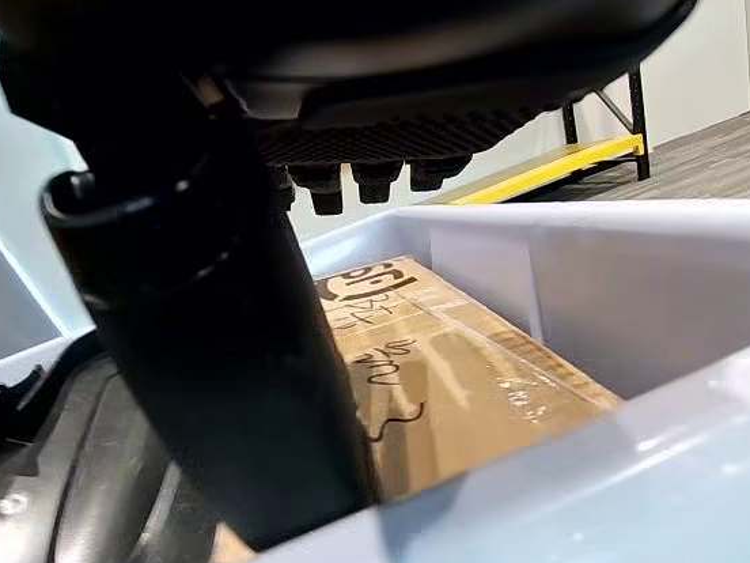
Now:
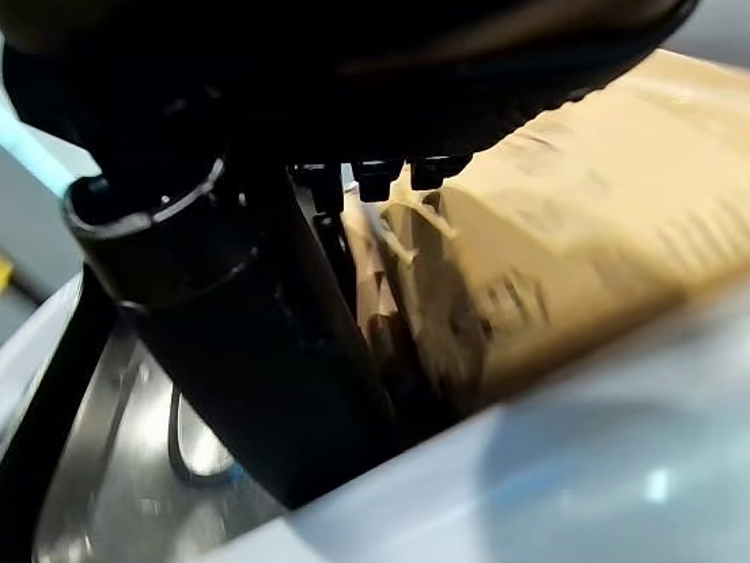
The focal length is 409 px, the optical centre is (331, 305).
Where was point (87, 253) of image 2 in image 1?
on the gripper
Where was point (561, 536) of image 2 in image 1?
out of view
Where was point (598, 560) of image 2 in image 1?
out of view
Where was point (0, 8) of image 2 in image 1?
on the gripper
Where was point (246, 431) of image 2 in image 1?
on the gripper
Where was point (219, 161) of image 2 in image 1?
on the gripper
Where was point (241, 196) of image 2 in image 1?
on the gripper
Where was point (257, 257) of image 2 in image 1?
on the gripper
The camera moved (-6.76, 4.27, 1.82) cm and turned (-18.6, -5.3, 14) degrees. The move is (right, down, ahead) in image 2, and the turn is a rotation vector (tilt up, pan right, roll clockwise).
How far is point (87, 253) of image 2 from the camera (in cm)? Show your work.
Same point in image 1: it moves with the camera, so can't triangulate
Estimated depth ≈ 5.7 cm
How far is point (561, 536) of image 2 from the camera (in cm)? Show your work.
Same point in image 1: out of view, so can't triangulate
Estimated depth ≈ 7.3 cm
